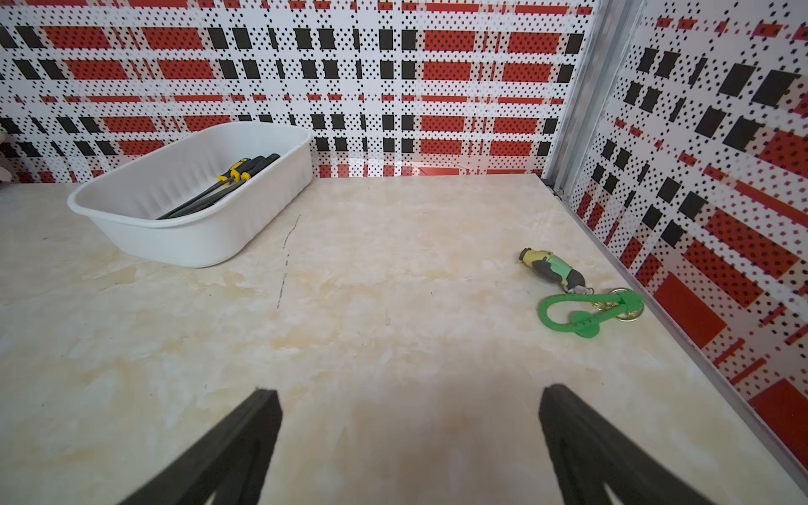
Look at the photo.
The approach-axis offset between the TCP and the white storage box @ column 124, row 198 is 24.7 centimeters.
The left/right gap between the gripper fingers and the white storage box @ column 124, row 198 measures 32.0 centimeters left.
